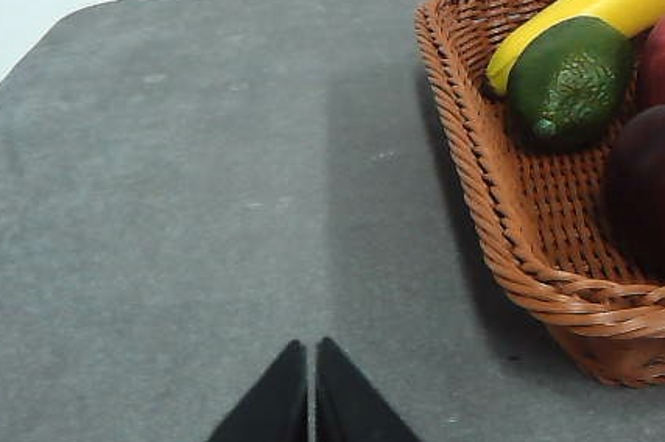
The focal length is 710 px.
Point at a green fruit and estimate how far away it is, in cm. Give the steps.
Location: (569, 80)
Edges: (534, 145), (603, 21)
Size in pixels = sqrt((603 - 534)**2 + (145 - 21)**2) = 142 px
Real size ~ 7.2 cm
Depth = focal length * real size / size in pixels = 710 * 7.2 / 142 = 36.0 cm
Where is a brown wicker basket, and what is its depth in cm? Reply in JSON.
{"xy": [637, 330], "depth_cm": 20.0}
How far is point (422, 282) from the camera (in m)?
0.31
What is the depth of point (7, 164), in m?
0.45
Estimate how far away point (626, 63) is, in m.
0.34
